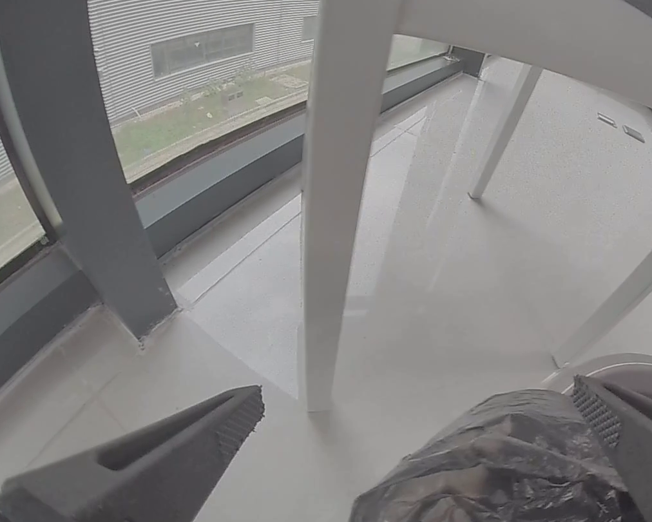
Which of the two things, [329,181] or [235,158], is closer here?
[329,181]

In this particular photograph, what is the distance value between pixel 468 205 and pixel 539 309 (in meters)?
0.24

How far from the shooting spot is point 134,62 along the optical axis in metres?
0.37

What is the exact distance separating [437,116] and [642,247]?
639mm

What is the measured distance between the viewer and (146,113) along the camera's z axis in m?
0.42

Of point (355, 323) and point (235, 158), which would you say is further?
point (235, 158)

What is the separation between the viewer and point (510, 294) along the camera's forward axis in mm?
460

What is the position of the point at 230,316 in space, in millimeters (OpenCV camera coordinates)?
(-120, 69, 423)

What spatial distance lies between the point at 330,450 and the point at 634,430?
326 mm

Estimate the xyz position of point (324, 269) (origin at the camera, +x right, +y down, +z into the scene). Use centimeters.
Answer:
(-0.1, 0.5, 18.5)

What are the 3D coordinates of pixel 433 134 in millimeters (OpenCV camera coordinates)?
(254, -309, 744)

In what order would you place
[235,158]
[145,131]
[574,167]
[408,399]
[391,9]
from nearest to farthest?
[391,9]
[408,399]
[145,131]
[235,158]
[574,167]

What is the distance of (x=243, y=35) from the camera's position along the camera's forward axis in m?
0.47

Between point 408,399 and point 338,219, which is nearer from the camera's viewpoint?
point 338,219

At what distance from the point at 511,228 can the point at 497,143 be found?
163 mm

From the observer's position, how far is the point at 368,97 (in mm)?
113

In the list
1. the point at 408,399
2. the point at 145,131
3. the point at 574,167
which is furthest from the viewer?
the point at 574,167

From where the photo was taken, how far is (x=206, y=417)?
0.08 metres

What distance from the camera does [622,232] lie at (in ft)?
1.93

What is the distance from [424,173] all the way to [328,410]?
483 millimetres

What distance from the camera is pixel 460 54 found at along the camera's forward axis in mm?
1105

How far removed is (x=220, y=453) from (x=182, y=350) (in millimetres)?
345

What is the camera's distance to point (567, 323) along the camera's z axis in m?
0.43
